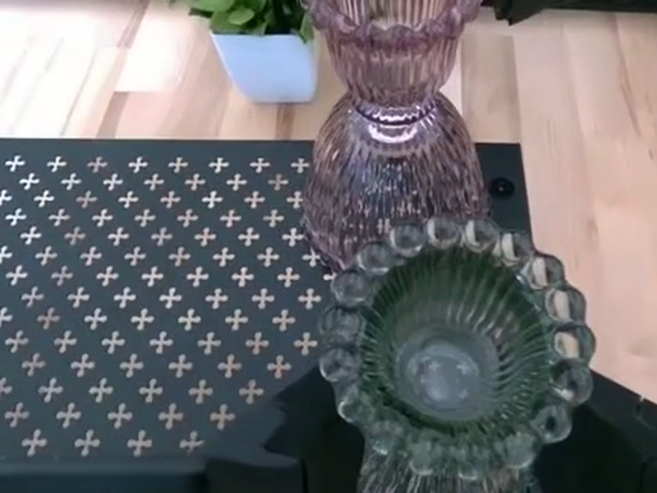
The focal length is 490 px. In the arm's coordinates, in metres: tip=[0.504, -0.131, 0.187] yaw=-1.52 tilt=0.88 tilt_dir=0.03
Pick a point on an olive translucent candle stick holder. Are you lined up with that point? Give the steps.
Olive translucent candle stick holder: at (450, 343)
Spot straight below the gripper: (445, 364)
Offset right in the image ~ -0.002 m
Offset up in the image ~ -0.009 m, ignoring height (the point only appears above the landing spot because of the viewpoint)
Image right, in the arm's axes = (cos(yaw), sin(yaw)) = (cos(-1.52), sin(-1.52)) = (0.051, -0.999)
Image up, in the arm's axes = (-sin(yaw), cos(yaw)) = (0.999, 0.051)
Move = offset right * image right + offset up * image up = -0.002 * (0.051, -0.999) + (-0.009) * (0.999, 0.051) = (-0.009, 0.002) m
New position = tip + move = (0.504, -0.131) + (-0.009, 0.002) = (0.495, -0.129) m
Distance to move = sqrt((-0.009)**2 + 0.002**2) = 0.009 m
Lined up (within 0.02 m)? 0.009 < 0.02, so yes
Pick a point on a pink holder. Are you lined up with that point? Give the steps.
Pink holder: at (394, 137)
Spot straight below the gripper: (445, 364)
Offset right in the image ~ -0.012 m
Offset up in the image ~ 0.059 m
Image right, in the arm's axes = (cos(yaw), sin(yaw)) = (cos(-1.52), sin(-1.52)) = (0.051, -0.999)
Image up, in the arm's axes = (-sin(yaw), cos(yaw)) = (0.999, 0.051)
Move = offset right * image right + offset up * image up = -0.012 * (0.051, -0.999) + 0.059 * (0.999, 0.051) = (0.058, 0.015) m
New position = tip + move = (0.504, -0.131) + (0.058, 0.015) = (0.562, -0.116) m
Distance to move = sqrt(0.058**2 + 0.015**2) = 0.060 m
Lined up (within 0.02 m)? 0.060 >= 0.02, so no
